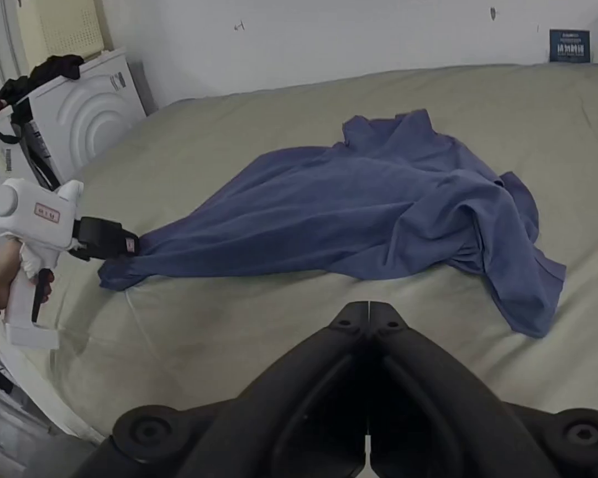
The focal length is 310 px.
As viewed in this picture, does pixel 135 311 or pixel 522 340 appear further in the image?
pixel 135 311

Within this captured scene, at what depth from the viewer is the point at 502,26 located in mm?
737

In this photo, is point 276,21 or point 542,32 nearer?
point 542,32

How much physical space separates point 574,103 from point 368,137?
497 mm

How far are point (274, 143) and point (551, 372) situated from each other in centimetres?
64.1

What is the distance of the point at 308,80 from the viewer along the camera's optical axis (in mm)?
1135

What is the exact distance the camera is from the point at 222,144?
75.3 centimetres

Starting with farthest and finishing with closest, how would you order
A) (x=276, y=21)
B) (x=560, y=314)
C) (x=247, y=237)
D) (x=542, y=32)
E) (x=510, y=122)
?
1. (x=276, y=21)
2. (x=542, y=32)
3. (x=510, y=122)
4. (x=247, y=237)
5. (x=560, y=314)

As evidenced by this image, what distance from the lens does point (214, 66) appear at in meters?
1.226

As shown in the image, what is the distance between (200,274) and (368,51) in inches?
38.84

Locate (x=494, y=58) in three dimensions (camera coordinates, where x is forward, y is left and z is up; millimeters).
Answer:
(825, -683, 628)

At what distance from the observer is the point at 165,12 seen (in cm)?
111.1

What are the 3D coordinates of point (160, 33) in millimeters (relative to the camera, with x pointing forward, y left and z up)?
(1195, 717, 895)

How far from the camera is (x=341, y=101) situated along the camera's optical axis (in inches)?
30.91

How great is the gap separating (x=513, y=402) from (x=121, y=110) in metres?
1.604

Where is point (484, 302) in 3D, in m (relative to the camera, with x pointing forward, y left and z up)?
(0.275, -0.180, -0.072)

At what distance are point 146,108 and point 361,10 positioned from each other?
1.253 metres

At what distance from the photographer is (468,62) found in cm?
87.4

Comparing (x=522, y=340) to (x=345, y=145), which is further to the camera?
(x=345, y=145)

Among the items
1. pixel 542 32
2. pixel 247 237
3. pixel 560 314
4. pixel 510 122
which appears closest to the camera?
pixel 560 314

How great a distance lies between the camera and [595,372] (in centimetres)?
17.6

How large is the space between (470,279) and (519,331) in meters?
0.081

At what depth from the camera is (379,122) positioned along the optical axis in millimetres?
556
